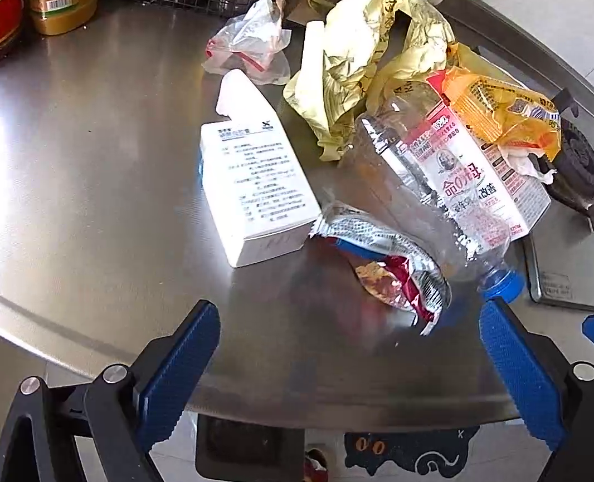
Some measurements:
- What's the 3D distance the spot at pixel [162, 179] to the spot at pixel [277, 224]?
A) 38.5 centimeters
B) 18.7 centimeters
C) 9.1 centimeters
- C)
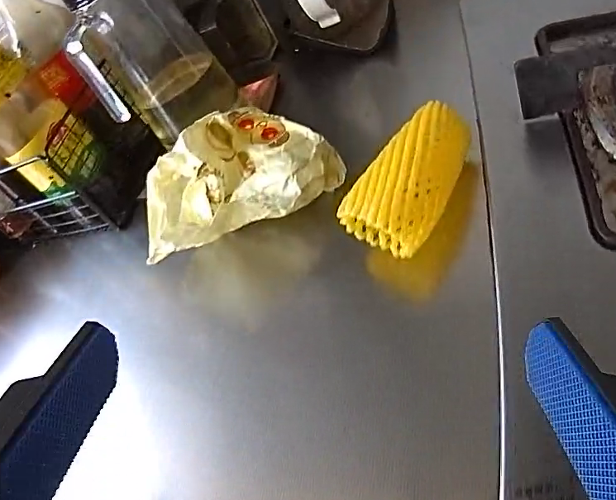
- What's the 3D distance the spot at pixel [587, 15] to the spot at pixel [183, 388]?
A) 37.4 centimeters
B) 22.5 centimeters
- A)
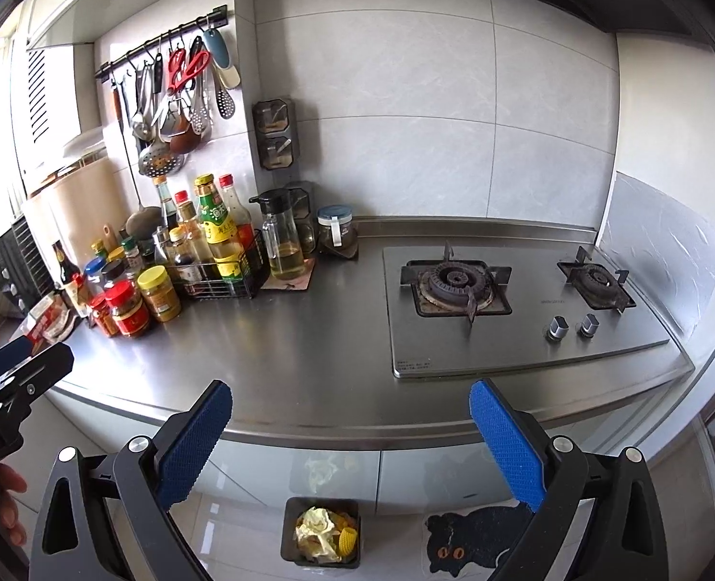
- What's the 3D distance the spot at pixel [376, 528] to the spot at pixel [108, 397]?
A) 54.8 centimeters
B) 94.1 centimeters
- B)
